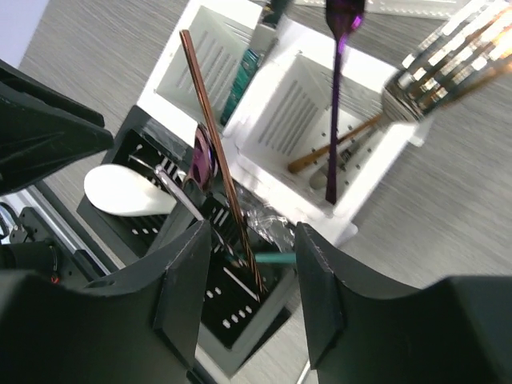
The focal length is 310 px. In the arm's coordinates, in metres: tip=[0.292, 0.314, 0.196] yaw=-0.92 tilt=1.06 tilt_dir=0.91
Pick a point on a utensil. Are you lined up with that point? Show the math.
Utensil: pixel (116, 190)
Spot straight below the gripper: (283, 230)
Gap right in the image ~ -0.145 m
Gap up in the image ~ 0.032 m
Image right, in the arm's axes = (cos(yaw), sin(yaw)) = (cos(-0.92), sin(-0.92)) = (0.606, -0.796)
Image up, in the arm's axes = (-sin(yaw), cos(yaw)) = (0.796, 0.606)
Move = gap right * image right + gap up * image up = -0.145 * (0.606, -0.796) + 0.032 * (0.796, 0.606) = (-0.062, 0.135) m
Target = tip + move = (0.292, 0.314) + (-0.062, 0.135) = (0.230, 0.449) m
Length of the move = sqrt((-0.062)**2 + 0.135**2) = 0.149 m
Lined up (within 0.02 m)? 0.149 >= 0.02, so no
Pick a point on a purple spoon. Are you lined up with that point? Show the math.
Purple spoon: pixel (344, 14)
Spot straight below the gripper: (283, 230)
Gap right in the image ~ 0.045 m
Gap up in the image ~ 0.113 m
Image right, in the arm's axes = (cos(yaw), sin(yaw)) = (cos(-0.92), sin(-0.92)) = (0.606, -0.796)
Image up, in the arm's axes = (-sin(yaw), cos(yaw)) = (0.796, 0.606)
Move = gap right * image right + gap up * image up = 0.045 * (0.606, -0.796) + 0.113 * (0.796, 0.606) = (0.117, 0.033) m
Target = tip + move = (0.292, 0.314) + (0.117, 0.033) = (0.409, 0.347) m
Length of the move = sqrt(0.117**2 + 0.033**2) = 0.122 m
Lined up (within 0.02 m)? 0.122 >= 0.02, so no
